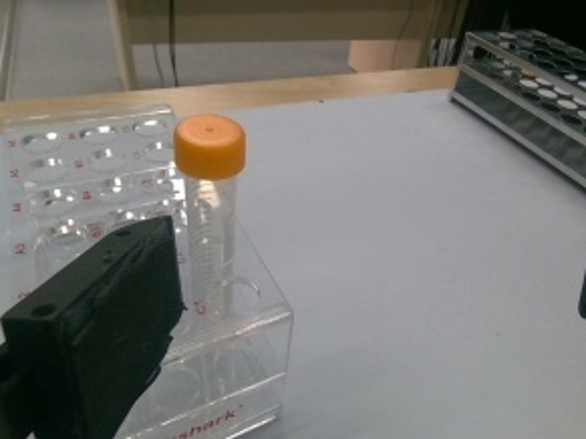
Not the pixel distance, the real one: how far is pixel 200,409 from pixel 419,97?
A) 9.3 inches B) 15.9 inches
B
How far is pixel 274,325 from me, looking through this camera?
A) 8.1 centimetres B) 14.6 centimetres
B
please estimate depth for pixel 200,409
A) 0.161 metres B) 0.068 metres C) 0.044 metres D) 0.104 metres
A
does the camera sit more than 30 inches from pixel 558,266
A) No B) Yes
A
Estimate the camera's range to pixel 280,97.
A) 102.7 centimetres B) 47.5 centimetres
B
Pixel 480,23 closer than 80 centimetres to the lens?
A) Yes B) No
B
